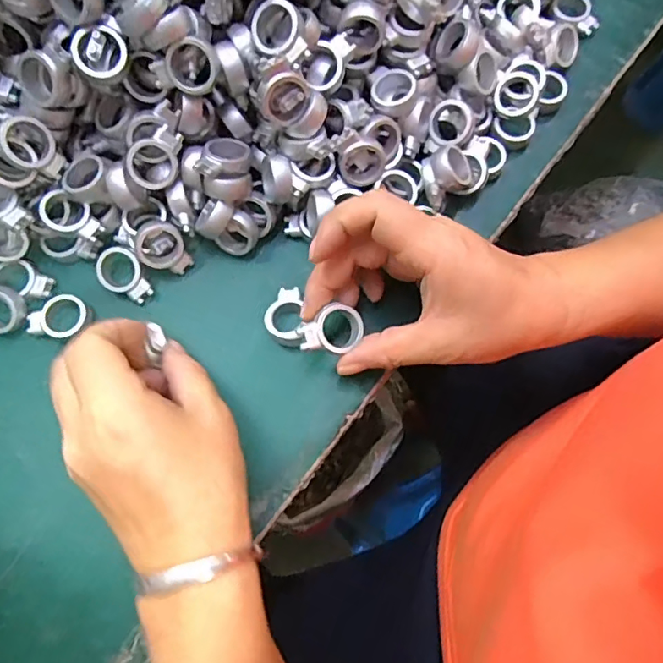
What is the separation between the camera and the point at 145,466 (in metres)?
0.21

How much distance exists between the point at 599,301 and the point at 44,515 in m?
0.30

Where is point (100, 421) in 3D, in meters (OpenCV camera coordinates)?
(-0.091, 0.035, 0.205)

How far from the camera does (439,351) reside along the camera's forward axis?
253mm

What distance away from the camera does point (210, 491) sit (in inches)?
8.44

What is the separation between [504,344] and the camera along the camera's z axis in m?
0.25

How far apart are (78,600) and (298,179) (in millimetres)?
244

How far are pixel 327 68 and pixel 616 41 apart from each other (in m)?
0.21

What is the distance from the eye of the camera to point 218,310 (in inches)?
12.06

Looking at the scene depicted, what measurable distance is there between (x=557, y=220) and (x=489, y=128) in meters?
0.67

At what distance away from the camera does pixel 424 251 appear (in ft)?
0.76

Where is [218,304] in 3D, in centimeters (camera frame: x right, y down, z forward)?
(-6.6, -1.6, 30.7)

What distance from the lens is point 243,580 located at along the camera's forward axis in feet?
0.71

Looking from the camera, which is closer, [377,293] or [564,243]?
[377,293]

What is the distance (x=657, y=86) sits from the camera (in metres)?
0.99

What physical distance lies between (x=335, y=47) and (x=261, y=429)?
0.21 m

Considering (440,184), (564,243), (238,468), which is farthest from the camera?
(564,243)

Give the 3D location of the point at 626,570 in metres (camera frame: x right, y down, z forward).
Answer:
(0.108, 0.088, 0.192)

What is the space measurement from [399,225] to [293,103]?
3.73 inches

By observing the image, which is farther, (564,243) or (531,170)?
(564,243)

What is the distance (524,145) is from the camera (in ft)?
1.07

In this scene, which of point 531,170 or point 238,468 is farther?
point 531,170

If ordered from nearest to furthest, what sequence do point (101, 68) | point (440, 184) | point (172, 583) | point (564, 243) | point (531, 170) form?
point (172, 583) → point (101, 68) → point (440, 184) → point (531, 170) → point (564, 243)
